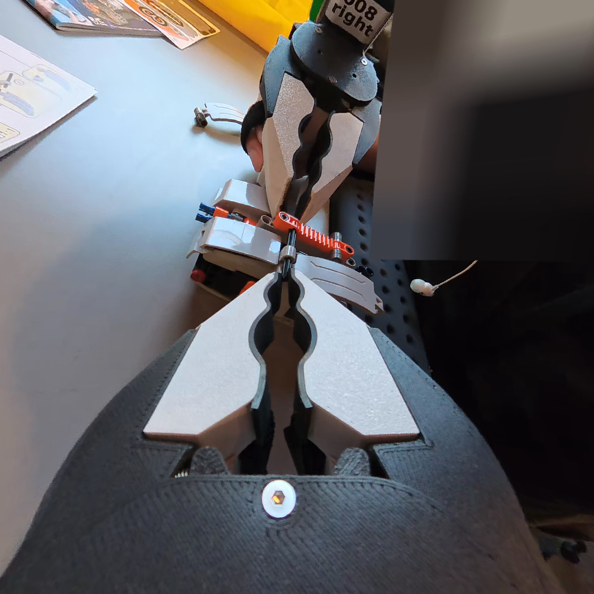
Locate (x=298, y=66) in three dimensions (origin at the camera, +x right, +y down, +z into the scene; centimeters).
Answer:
(0.0, -16.0, 20.0)

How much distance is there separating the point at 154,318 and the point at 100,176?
0.11 meters

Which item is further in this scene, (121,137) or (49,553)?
(121,137)

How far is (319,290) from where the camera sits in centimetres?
11.6

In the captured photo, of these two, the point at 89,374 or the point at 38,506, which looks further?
the point at 89,374

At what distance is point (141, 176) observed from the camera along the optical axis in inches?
8.29

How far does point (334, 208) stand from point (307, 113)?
136mm

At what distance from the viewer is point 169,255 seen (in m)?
0.19

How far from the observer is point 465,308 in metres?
0.25

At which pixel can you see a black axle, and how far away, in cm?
(290,242), 16.3 cm

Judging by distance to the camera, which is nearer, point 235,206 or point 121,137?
point 235,206

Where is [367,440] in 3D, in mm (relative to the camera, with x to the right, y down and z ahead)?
(15, 32, 64)

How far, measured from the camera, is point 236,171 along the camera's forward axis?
0.27 m

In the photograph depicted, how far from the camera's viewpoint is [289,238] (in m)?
0.17

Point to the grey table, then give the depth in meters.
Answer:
(94, 254), 0.164 meters

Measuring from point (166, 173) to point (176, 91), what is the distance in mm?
127

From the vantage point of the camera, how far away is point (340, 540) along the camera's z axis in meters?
0.04

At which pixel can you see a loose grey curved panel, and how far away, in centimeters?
[221,114], 28.3 centimeters

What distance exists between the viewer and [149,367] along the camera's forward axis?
0.262ft

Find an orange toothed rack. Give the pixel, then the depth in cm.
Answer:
(313, 236), 17.9 cm

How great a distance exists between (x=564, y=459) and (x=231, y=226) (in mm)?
269
